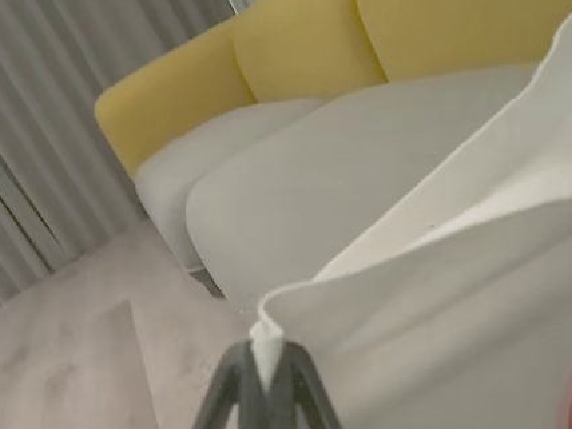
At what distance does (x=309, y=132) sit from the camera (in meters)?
1.26

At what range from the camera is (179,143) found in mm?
2393

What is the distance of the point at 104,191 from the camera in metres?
3.50

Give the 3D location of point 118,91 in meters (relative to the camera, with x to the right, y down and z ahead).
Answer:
(-0.685, -0.494, 2.722)

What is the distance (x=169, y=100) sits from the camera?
2.69 m

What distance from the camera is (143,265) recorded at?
8.439ft

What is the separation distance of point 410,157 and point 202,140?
144.7cm

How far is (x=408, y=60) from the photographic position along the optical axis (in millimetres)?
1495

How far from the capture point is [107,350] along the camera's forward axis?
1858mm

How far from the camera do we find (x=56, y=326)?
2374mm

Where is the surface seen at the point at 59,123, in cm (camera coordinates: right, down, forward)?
(-116.8, -46.3, 340.7)

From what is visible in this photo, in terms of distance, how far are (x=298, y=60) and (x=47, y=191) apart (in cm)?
190.6

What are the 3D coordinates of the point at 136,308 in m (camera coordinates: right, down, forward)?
(-0.491, 0.307, 2.108)

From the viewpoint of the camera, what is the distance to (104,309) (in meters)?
2.29
